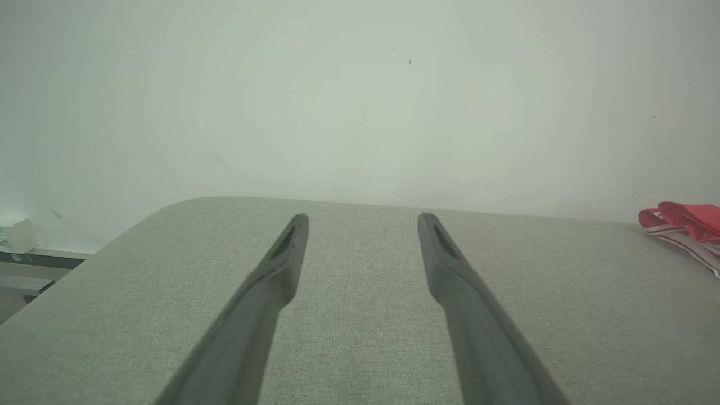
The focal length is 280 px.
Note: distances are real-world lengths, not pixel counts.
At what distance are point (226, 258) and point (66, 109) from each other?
0.626 metres

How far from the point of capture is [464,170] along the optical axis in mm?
634

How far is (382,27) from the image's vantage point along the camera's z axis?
0.515 metres

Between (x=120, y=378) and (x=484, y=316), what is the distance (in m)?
0.264

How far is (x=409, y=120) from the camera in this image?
0.587 meters

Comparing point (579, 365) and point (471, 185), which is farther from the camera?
point (471, 185)

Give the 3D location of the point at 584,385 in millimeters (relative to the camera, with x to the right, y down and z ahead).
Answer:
(178, 137, 207)

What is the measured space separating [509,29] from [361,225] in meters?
0.487

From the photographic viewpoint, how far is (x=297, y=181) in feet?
2.108

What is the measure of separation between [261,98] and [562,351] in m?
0.626

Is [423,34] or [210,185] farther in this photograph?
[210,185]

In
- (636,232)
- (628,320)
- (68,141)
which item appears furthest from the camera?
(68,141)

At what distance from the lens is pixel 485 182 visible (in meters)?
0.647

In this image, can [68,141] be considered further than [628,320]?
Yes

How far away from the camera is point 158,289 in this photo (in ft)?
0.889

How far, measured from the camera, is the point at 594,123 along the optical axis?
1.934 feet

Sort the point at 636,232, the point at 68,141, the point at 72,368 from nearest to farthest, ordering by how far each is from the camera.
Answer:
the point at 72,368 < the point at 636,232 < the point at 68,141

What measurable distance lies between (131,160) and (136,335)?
57.1cm

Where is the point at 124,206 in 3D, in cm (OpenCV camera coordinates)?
(-59.7, -1.9, 66.5)

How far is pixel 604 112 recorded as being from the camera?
58.0cm

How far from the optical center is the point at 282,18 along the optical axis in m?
0.507

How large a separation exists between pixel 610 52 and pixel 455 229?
527 mm

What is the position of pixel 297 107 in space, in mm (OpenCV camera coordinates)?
(-135, -225, 575)
